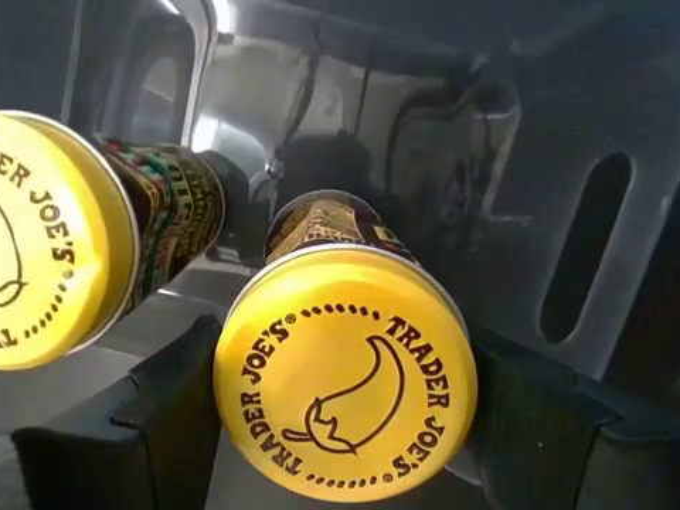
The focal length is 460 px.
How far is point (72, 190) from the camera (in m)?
0.080
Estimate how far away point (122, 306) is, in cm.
9.3
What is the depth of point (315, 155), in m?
0.192
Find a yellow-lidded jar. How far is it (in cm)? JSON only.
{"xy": [346, 371], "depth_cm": 7.9}
